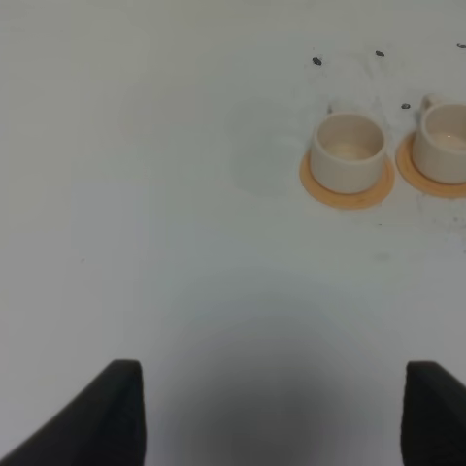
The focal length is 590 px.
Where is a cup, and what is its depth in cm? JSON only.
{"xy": [456, 133], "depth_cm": 46.4}
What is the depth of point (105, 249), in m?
0.42
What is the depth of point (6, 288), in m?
0.40
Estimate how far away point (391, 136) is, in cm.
48.6
